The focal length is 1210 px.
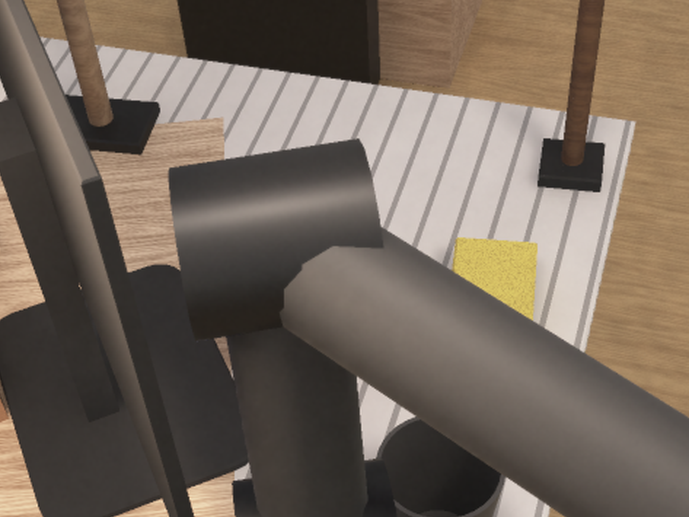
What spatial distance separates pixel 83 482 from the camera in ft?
2.874

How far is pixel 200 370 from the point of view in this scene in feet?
3.089

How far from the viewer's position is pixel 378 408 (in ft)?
3.027

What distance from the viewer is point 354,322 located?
47.1 cm

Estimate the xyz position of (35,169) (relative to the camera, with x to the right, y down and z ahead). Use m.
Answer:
(-0.188, -0.054, 0.730)

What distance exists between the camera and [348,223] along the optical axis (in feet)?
1.563

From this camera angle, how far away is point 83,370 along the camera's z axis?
34.26 inches

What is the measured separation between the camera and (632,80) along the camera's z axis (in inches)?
102.49

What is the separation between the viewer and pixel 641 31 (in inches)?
106.82

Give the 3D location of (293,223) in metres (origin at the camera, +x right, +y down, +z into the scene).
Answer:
(-0.020, -0.014, 0.475)

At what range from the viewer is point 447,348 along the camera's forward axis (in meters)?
0.458
